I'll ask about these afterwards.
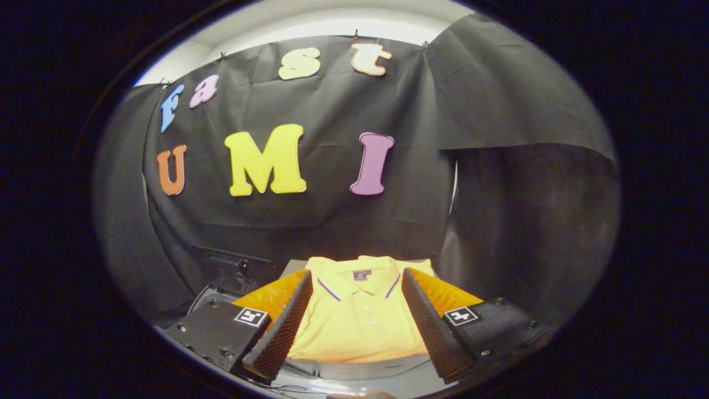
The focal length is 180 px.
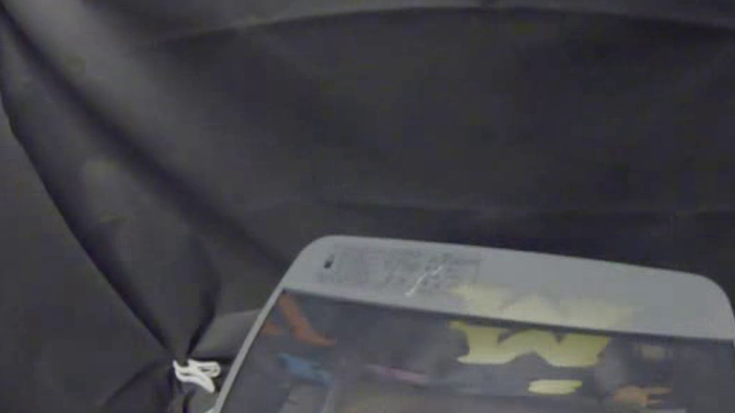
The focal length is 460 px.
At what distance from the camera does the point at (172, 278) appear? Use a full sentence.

From the viewpoint of this photo, the point at (172, 278) is 922 millimeters away.

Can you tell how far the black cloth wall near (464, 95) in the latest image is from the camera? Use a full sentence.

From where the picture was taken, the black cloth wall near (464, 95) in the latest image is about 530 millimeters away.

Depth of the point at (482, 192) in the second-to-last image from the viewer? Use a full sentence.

The point at (482, 192) in the second-to-last image is at a depth of 535 millimeters.

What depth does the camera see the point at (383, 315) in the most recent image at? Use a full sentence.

The point at (383, 315) in the most recent image has a depth from the camera of 307 millimeters.

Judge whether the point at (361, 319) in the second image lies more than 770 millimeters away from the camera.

No.

